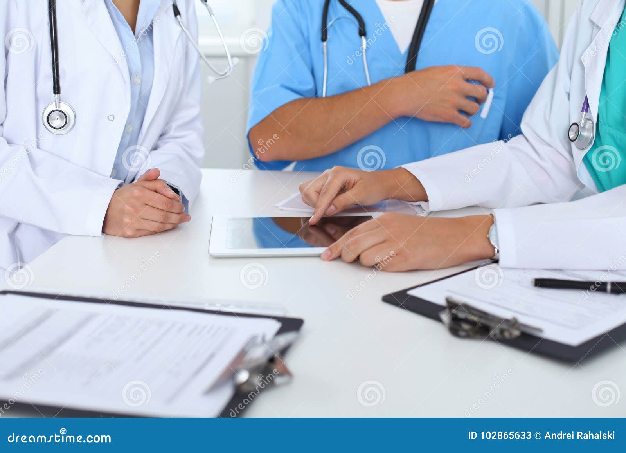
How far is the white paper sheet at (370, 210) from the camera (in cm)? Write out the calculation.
Endpoints: (280, 202), (425, 212)
Physical size: about 31.1 cm
Apparent size = sqrt((425 - 280)^2 + (212 - 202)^2) = 145 px
Focal length: about 530 px
Depth = focal length * physical size / apparent size = 530 * 31.1 / 145 = 113.7 cm
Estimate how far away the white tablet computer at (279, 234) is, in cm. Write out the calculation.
Endpoints: (213, 217), (371, 217)
Physical size: about 28.2 cm
Apparent size = 371 - 213 = 158 px
Depth = focal length * physical size / apparent size = 530 * 28.2 / 158 = 94.6 cm
